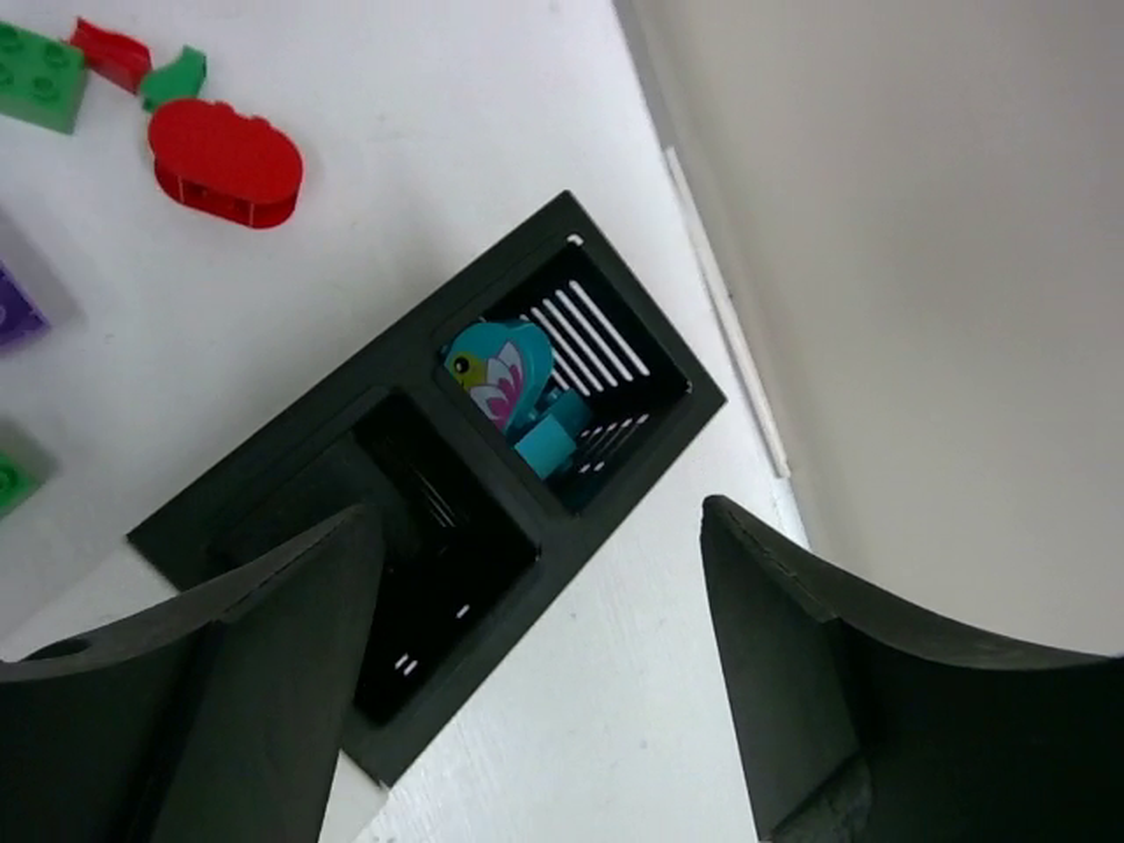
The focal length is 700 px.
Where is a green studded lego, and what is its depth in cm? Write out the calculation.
Location: (178, 79)
Endpoints: (143, 106), (205, 60)
Size in the image = √((205 − 143)² + (106 − 60)²) = 77 px
Actual size ≈ 3.6 cm
Depth = focal length × actual size / size in the image = 700 × 3.6 / 77 = 32.7 cm
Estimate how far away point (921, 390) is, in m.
0.391
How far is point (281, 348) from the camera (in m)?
0.332
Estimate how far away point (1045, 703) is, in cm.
4.5
